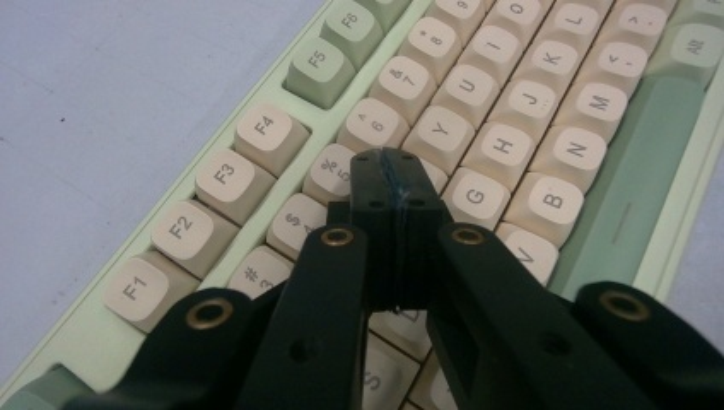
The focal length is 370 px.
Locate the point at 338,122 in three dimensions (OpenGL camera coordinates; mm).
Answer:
(-8, 27, -120)

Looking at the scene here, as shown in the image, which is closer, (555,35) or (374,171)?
(374,171)

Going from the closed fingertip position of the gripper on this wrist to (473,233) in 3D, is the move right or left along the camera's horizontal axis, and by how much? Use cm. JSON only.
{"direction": "right", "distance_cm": 1.8}

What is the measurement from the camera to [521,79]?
0.121m

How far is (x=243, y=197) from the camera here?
10.7 cm

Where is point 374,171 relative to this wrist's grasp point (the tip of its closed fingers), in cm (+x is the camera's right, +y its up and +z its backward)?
(-0.2, 0.4, 1.4)

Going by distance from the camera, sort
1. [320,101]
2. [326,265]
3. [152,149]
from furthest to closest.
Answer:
1. [152,149]
2. [320,101]
3. [326,265]

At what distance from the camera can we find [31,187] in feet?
0.520

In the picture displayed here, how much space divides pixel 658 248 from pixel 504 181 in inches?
1.82

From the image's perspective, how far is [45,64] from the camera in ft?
0.609

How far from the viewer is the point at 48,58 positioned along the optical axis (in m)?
0.187

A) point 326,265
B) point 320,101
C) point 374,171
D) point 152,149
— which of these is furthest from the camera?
point 152,149

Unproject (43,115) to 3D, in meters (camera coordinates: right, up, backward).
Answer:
(-0.150, 0.042, -0.173)

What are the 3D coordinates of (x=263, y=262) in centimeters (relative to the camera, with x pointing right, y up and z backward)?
(-2.6, -1.5, -9.9)

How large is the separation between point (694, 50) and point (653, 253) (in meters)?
0.070

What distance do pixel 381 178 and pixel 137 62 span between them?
0.521 feet

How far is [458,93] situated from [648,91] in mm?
61

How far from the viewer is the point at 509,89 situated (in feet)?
0.394

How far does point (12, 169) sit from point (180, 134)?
0.251 ft

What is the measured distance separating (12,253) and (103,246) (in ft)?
0.125

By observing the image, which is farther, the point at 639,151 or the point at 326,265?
the point at 639,151

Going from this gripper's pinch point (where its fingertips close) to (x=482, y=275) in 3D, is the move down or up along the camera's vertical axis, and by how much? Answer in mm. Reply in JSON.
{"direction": "down", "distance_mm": 17}

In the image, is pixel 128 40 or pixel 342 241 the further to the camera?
pixel 128 40

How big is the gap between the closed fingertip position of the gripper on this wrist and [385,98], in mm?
31

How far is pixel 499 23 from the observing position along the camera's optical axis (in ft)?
0.417

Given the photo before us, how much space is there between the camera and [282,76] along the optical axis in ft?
0.416

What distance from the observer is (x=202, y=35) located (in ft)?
0.600
